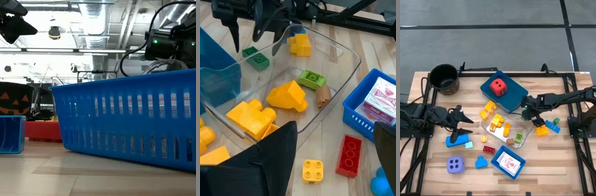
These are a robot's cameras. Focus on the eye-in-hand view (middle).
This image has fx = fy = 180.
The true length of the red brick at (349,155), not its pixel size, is 7 cm.
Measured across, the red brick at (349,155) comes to 3 cm.
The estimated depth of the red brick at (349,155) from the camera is 30 cm.
